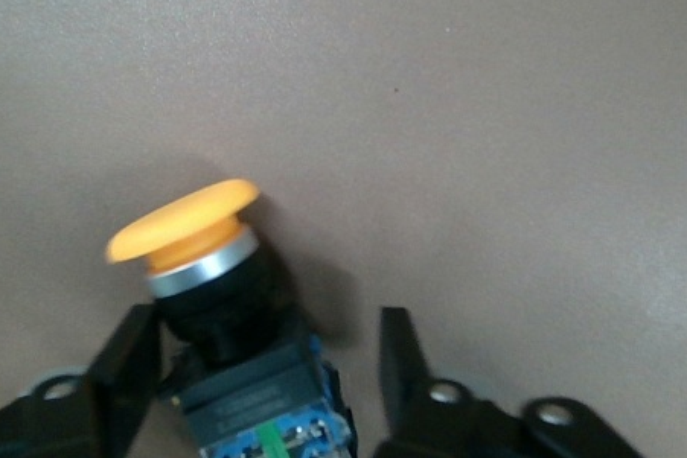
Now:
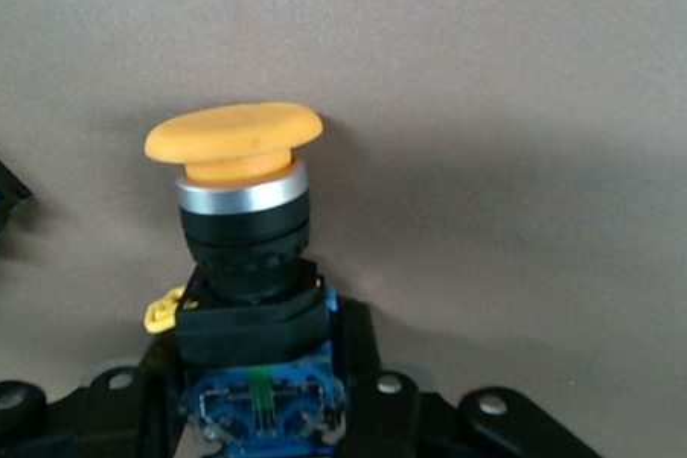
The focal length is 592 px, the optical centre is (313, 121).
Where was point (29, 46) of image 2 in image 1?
out of view
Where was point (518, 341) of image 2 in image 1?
out of view
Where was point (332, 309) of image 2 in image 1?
on the gripper
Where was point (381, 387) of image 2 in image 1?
on the gripper
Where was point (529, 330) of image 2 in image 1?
out of view
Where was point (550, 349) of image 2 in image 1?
out of view
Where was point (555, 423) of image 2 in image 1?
on the gripper
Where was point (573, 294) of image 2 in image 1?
out of view
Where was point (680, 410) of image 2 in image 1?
out of view
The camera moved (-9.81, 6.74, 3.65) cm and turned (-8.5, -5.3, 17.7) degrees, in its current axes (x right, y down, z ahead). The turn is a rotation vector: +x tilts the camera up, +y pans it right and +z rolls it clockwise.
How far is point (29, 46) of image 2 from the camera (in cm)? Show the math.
In image 1: out of view, so can't triangulate
Estimated depth ≈ 14.8 cm
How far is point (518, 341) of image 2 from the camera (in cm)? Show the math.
In image 1: out of view, so can't triangulate
Estimated depth ≈ 15.3 cm
